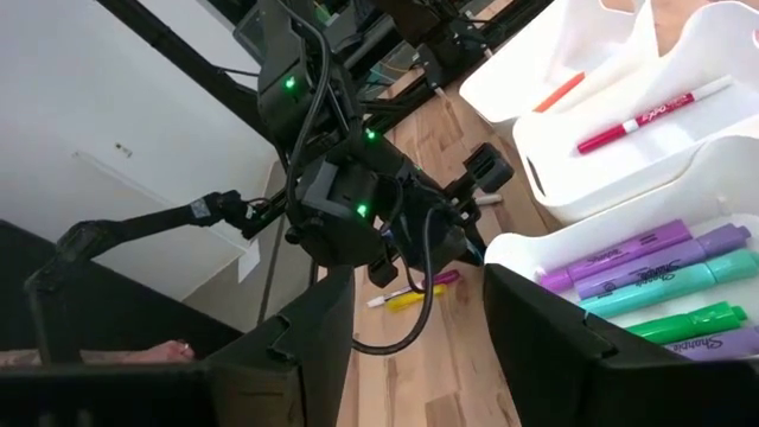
Q1. To correct an aim that landed on the yellow marker near (409, 298) when the purple marker near (726, 237) was the target, which way in the image should it move, right or left?
(A) right (B) left
A1. (A)

Q2. Suppose the wrist-camera picture is spun 180 degrees. Of the red marker near (618, 131) or the purple marker near (726, 237), which ends up closer to the image's top?
(A) the purple marker (B) the red marker
A2. (A)

Q3. In a depth map where nearer surfaces are rendered brighter, which of the yellow marker near (409, 298) or the purple marker near (726, 237) would appear darker?
(A) the purple marker (B) the yellow marker
A3. (B)

Q4. After a 90-degree counterclockwise rotation of the image, is the purple marker near (726, 237) positioned below or above the yellow marker near (409, 298)?
(A) below (B) above
A4. (B)

Q5. To tow the red marker near (618, 131) toward the nearer side edge of the picture, do you pull it right?
(A) yes (B) no
A5. (A)

